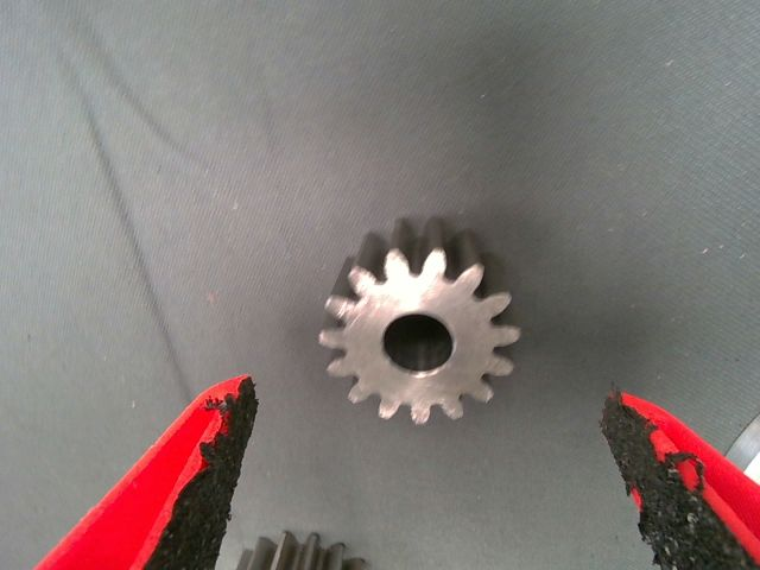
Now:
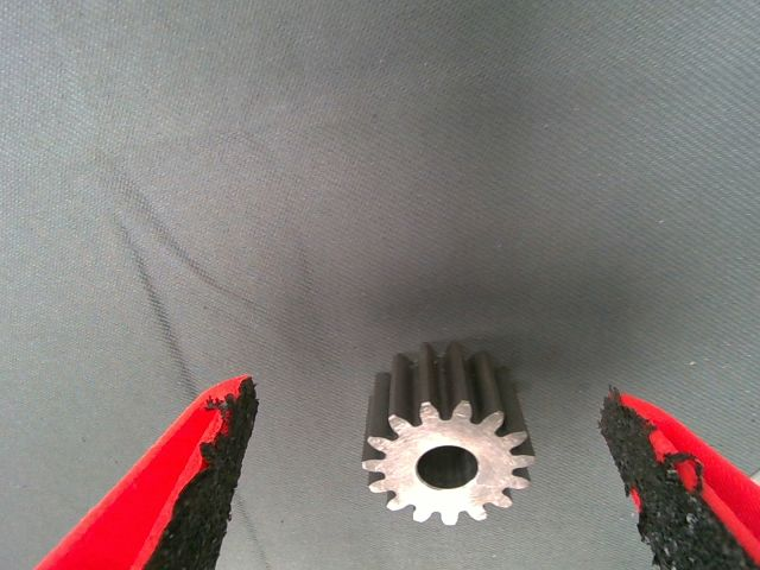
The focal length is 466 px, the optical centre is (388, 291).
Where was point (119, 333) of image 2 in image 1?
[66, 201]
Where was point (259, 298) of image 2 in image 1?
[218, 158]
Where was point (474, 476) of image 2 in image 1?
[448, 358]
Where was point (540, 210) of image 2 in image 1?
[531, 50]
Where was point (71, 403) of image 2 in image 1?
[15, 289]
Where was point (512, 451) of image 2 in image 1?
[492, 322]
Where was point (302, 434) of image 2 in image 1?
[264, 333]
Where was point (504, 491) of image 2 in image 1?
[482, 378]
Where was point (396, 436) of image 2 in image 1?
[358, 297]
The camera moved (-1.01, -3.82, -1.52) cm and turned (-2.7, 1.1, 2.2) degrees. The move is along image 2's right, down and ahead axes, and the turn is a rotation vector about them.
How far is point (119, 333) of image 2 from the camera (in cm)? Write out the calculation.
In image 1: (66, 201)
Lens distortion: small
With the camera's turn undone = (66, 201) rotated by (2.7, -1.1, -2.2) degrees = (46, 190)
Disparity in y = 190 − 333 = -143 px
Pixels from centre = 190 − 291 = -101 px
Depth = (focal length × move down − pixels from centre × move ahead) ÷ disparity = (466 × (-3.82) − (-101) × (-1.52)) ÷ (-143) = (-1780.12 − 153.52) ÷ (-143) = -1933.64 ÷ (-143) = 13.5 cm
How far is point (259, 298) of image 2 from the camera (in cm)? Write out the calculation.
In image 1: (218, 158)
Lens distortion: small
With the camera's turn undone = (218, 158) rotated by (2.7, -1.1, -2.2) degrees = (200, 140)
Disparity in y = 140 − 298 = -158 px
Pixels from centre = 140 − 291 = -151 px
Depth = (focal length × move down − pixels from centre × move ahead) ÷ disparity = (466 × (-3.82) − (-151) × (-1.52)) ÷ (-158) = (-1780.12 − 229.52) ÷ (-158) = -2009.64 ÷ (-158) = 12.7 cm
